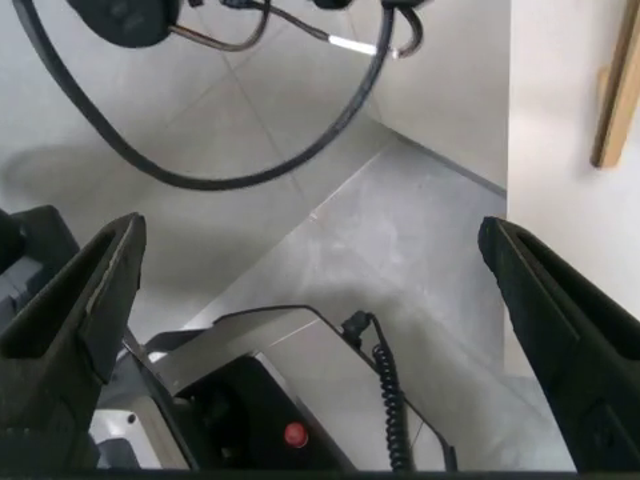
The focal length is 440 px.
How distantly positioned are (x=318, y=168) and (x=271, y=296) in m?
0.285

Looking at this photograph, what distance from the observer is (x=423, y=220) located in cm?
87.4

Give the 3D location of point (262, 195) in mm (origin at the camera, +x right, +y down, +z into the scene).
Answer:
(-117, -89, 872)

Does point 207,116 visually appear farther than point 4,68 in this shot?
Yes

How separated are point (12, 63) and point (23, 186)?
0.168m

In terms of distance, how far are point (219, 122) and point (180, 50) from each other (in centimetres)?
13.2

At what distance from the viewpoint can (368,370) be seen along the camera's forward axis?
53.8 centimetres

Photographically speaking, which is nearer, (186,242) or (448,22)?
(448,22)

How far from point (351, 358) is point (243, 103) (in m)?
0.452

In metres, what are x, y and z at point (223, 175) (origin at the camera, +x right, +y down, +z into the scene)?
(-0.177, -0.117, 0.788)

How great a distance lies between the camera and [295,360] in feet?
1.850

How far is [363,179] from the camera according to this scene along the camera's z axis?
97.3cm

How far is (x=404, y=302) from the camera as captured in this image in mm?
805

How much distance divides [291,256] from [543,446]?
545 mm

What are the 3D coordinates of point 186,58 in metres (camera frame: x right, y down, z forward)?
(-0.199, -0.270, 0.636)

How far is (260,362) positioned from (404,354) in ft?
0.961

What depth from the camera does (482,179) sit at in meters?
0.848

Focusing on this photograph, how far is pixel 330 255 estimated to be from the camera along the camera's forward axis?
910 millimetres

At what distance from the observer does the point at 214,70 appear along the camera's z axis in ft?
2.207

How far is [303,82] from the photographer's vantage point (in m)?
0.782
